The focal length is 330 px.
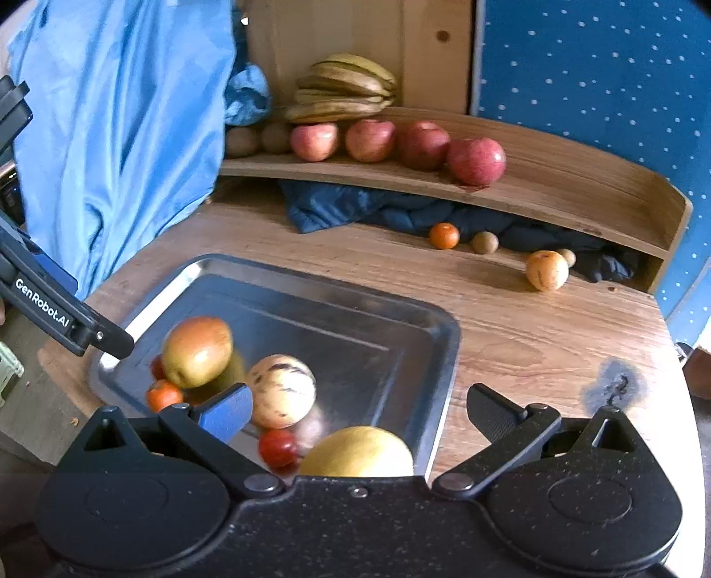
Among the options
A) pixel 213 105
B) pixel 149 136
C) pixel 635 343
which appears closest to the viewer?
pixel 635 343

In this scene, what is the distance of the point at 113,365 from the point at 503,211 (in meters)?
0.442

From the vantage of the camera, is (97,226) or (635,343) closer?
(635,343)

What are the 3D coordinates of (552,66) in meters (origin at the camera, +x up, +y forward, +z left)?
(0.301, 0.282, -0.242)

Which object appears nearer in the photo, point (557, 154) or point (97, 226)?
point (97, 226)

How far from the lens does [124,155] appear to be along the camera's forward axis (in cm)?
32.3

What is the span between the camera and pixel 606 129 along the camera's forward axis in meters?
0.308

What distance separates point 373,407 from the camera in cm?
23.4

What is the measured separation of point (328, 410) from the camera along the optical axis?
0.233 metres

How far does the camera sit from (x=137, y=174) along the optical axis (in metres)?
0.352

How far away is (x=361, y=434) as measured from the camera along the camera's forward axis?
0.165 meters

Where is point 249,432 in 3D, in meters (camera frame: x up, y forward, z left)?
(-0.090, 0.217, 0.079)

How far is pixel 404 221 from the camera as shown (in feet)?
1.315

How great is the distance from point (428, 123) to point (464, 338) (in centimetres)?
27.5

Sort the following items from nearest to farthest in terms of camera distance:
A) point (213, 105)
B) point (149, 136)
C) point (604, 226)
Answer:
point (604, 226) → point (149, 136) → point (213, 105)

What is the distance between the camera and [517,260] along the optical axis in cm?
36.3

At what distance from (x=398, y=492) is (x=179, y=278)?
1.152 feet

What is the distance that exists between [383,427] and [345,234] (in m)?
0.255

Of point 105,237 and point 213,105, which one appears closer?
point 105,237

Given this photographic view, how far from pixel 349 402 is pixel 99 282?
1.206 feet

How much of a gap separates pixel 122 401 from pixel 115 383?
0.041 m

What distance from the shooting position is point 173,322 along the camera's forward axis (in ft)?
0.975

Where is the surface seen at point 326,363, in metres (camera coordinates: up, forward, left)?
(-0.046, 0.264, 0.027)
